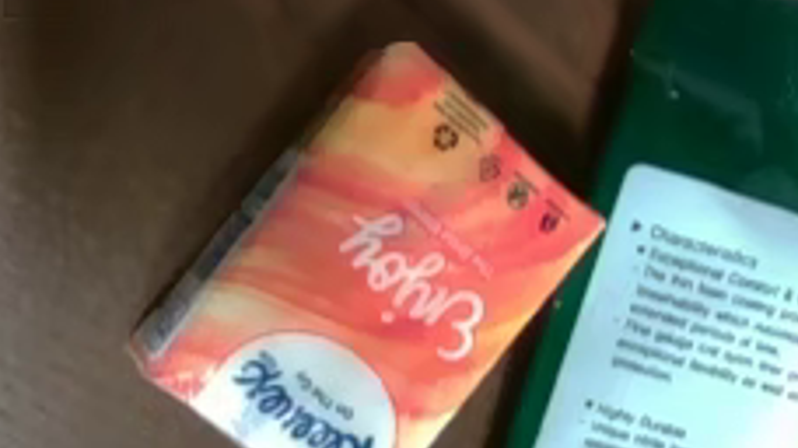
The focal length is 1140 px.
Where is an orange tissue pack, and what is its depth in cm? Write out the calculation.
Location: (369, 281)
Edge pixels: (237, 442), (507, 130)
Span in pixels = √((507 − 237)² + (442 − 130)²) = 413 px
Real span ≈ 7.4 cm
Depth = focal length × real span / span in pixels = 1140 × 7.4 / 413 = 20.4 cm
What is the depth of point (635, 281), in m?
0.219
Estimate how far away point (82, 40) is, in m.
0.213
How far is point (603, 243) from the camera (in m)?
0.219
